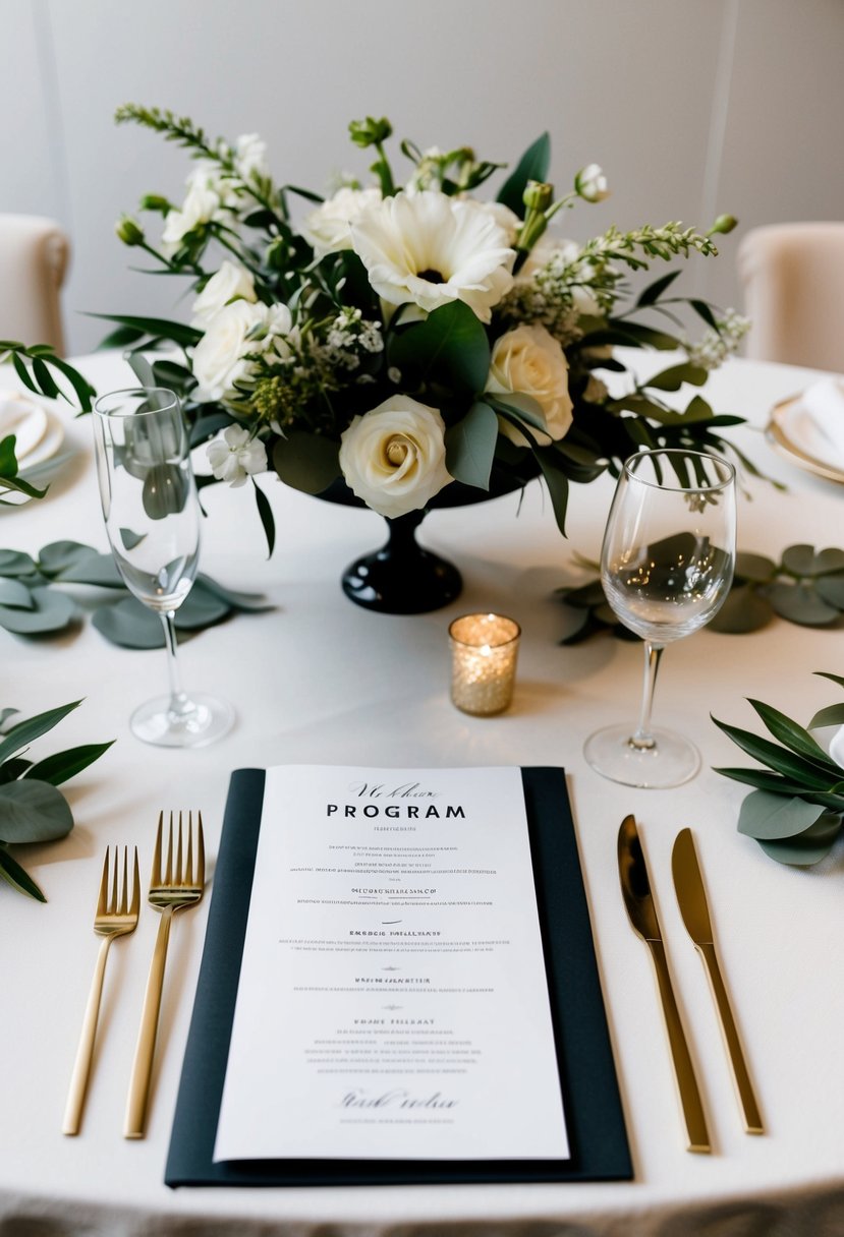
Q1. What distance separates the gold fork at [168, 903] from the camera?
A1. Maybe 96.3 cm.

Q2. Can you tell how far the wine glass at [156, 541] is from the camera?
A2. Approximately 105.7 cm.

Q3. Is the wedding program card less than 200 cm from the camera?
A3. yes

Q4. What's the z-distance of the gold dinner knife at [664, 978] from the camera?
A4. Depth: 91.7 cm.

